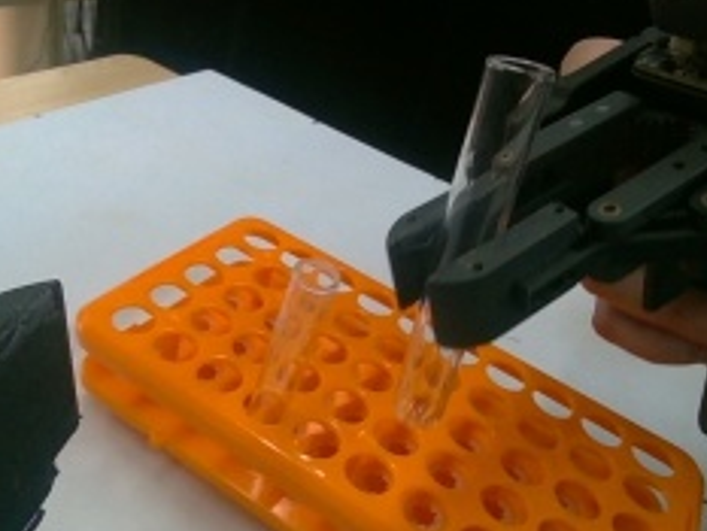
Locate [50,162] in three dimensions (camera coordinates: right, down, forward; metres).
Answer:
(-0.203, -0.069, 0.433)

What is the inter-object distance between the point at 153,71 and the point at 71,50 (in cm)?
127.5

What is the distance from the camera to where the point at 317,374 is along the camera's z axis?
265mm

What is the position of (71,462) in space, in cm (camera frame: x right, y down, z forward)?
(-11.4, 7.9, 25.6)

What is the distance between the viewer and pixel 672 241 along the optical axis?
158mm

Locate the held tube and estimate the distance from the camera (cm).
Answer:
[480, 189], 15.6 cm

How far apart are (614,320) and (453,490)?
84 millimetres

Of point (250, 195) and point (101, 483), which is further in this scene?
point (250, 195)

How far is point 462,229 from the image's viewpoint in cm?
16.2

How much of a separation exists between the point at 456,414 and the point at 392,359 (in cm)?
4.3

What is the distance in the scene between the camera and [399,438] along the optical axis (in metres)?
0.252

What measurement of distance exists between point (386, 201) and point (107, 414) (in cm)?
28.1

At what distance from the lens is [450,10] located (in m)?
1.118

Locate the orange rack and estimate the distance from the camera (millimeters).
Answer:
[405,462], 238 millimeters

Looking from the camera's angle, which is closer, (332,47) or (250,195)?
(250,195)

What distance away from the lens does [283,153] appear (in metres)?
0.527

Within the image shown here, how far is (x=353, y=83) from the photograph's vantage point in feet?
4.163

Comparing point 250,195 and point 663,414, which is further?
point 250,195

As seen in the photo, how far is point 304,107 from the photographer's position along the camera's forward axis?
4.440 ft
